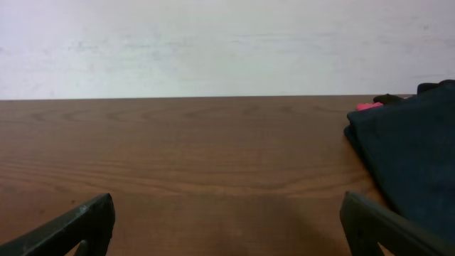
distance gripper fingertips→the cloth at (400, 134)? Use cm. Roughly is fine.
36 centimeters away.
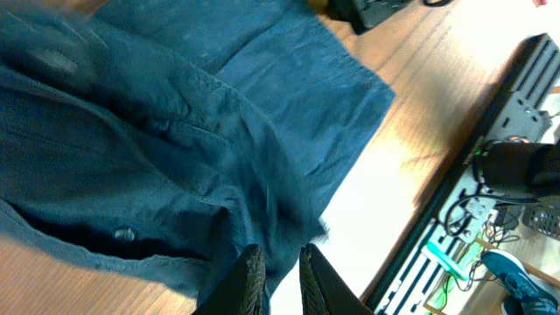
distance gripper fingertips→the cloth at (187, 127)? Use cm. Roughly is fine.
20 centimeters away.
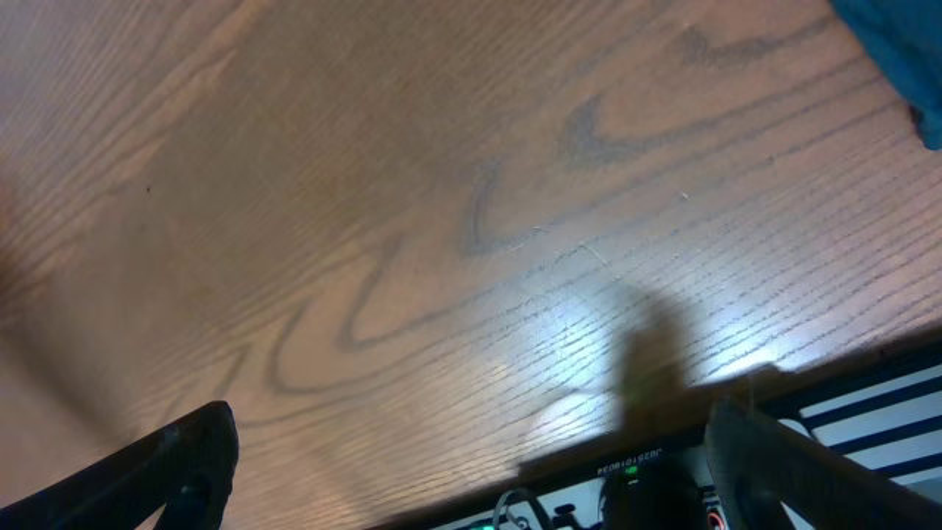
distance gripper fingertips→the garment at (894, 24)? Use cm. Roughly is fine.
27 centimeters away.
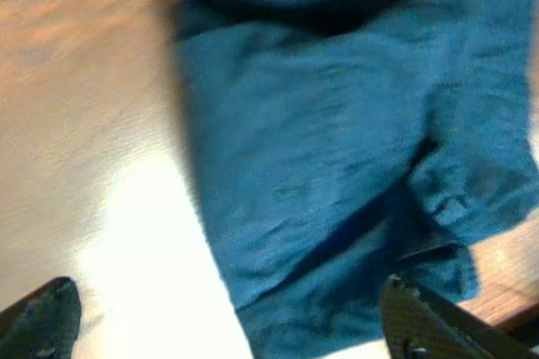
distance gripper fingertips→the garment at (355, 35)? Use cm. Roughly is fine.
17 centimeters away.
